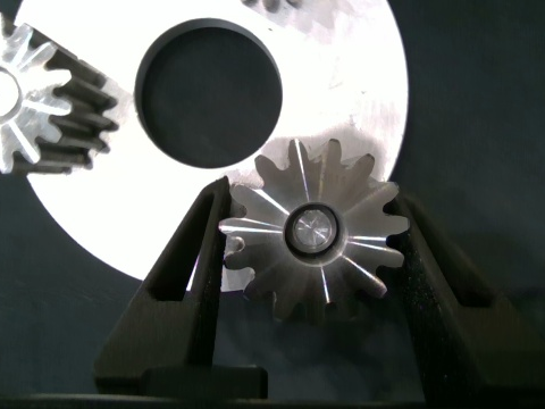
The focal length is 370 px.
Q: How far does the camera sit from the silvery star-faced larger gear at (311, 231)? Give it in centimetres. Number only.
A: 9.8
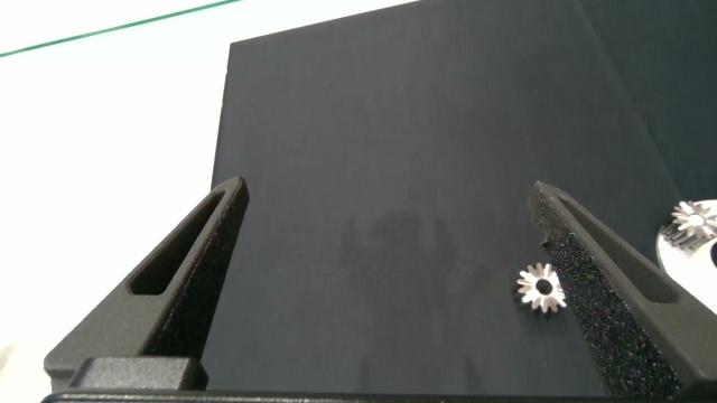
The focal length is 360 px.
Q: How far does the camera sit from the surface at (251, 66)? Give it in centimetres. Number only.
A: 65.0
